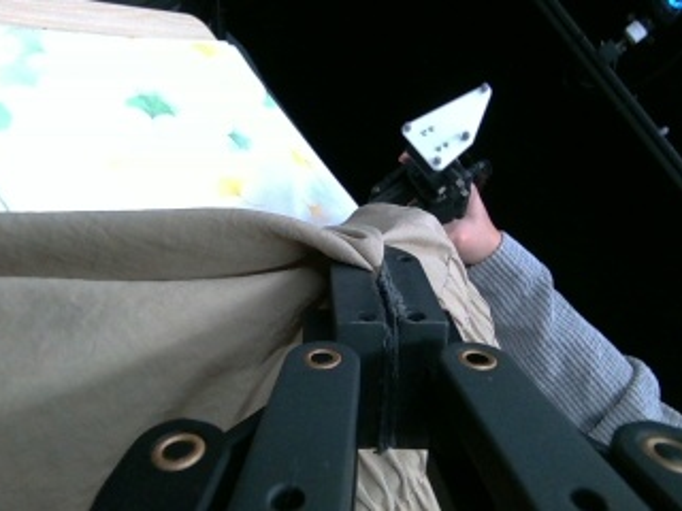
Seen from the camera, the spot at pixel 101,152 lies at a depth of 429 millimetres.
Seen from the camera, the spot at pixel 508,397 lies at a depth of 64 millimetres.
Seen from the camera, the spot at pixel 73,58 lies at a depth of 468 millimetres.
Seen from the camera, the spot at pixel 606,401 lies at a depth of 469 millimetres.
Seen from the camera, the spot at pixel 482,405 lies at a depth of 62 millimetres.
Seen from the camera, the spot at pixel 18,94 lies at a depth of 401 millimetres.
